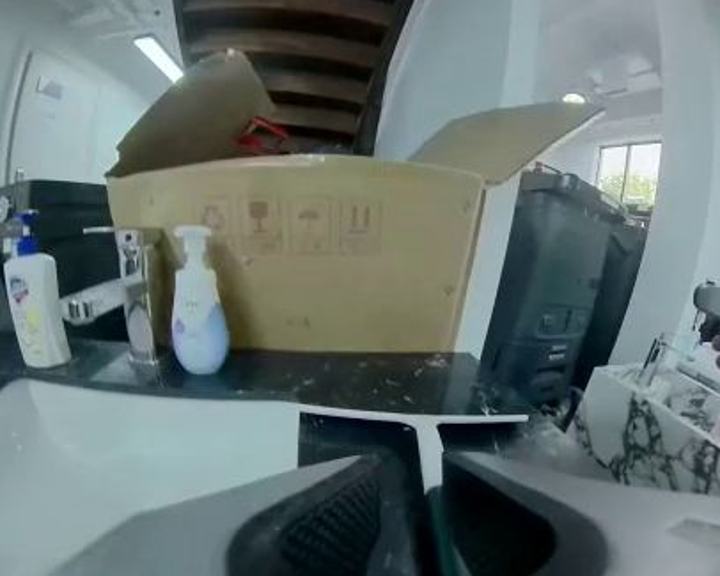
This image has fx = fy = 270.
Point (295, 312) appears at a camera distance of 37 centimetres.
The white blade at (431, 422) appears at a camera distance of 21 centimetres.
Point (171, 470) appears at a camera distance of 17 centimetres.
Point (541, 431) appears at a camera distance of 23 centimetres.
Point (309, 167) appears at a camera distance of 30 centimetres.
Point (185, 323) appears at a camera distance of 29 centimetres.
